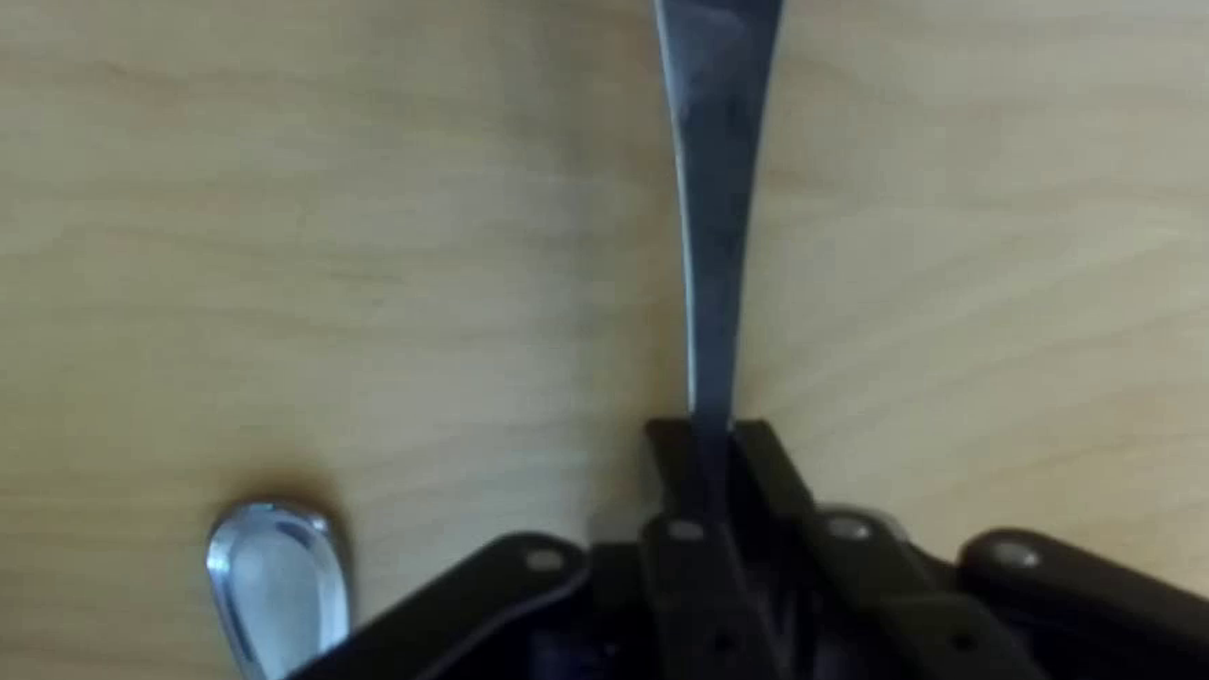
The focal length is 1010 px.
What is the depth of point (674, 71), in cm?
14.8
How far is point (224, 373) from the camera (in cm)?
17.8
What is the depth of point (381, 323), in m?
0.174
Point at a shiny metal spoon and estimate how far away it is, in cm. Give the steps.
Position in the image: (279, 584)
Edges: (216, 608), (342, 567)
Size in pixels = sqrt((342 - 216)**2 + (608 - 567)**2) = 133 px
Actual size ~ 2.6 cm
Depth = focal length * actual size / size in pixels = 1010 * 2.6 / 133 = 19.7 cm
